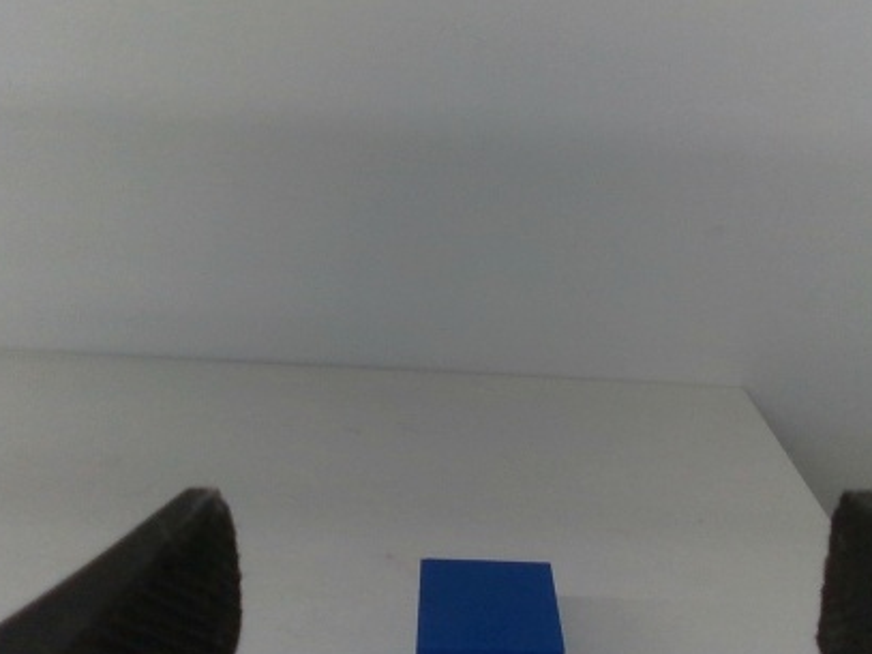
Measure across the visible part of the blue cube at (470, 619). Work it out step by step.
Actual size ≈ 5.0 cm
Edges: (418, 619), (560, 619)
Size in the image = 560 - 418 = 142 px
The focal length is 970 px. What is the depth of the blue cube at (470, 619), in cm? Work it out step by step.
Depth = focal length · actual size / size in the image = 970 · 5.0 / 142 = 34.2 cm
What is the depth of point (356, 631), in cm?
40.4
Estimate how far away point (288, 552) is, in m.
0.454
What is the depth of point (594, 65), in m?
0.614
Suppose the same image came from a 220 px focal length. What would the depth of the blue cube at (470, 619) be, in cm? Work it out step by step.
Depth = focal length · actual size / size in the image = 220 · 5.0 / 142 = 7.7 cm
